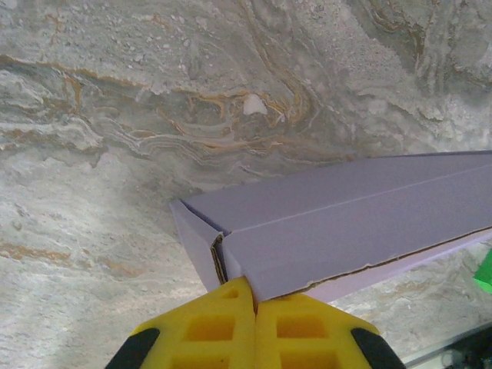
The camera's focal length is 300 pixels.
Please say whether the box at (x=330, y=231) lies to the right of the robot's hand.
Yes.
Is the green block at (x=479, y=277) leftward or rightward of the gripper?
Right.
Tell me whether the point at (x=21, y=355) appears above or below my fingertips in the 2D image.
Below.
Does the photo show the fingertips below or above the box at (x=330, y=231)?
Below.
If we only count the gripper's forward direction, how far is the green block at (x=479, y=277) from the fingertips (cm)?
About 22.6 cm.
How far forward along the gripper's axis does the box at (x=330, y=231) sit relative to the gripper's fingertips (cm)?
About 3.0 cm.
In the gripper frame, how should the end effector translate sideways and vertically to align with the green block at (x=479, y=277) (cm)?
Right 28.8 cm / down 19.8 cm.
